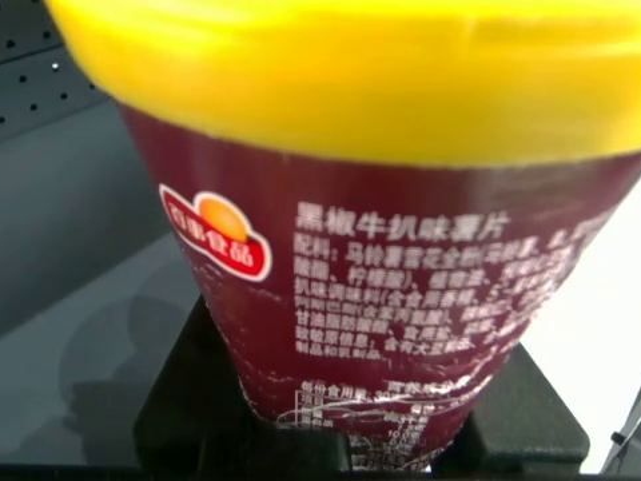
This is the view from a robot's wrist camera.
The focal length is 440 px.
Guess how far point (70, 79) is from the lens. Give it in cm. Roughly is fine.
About 33cm

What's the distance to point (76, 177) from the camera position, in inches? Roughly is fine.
About 12in

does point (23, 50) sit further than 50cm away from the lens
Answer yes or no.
No

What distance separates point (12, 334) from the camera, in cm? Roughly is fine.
About 23cm

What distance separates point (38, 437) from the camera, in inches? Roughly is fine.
About 8in

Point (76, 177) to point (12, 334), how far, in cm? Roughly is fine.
About 13cm

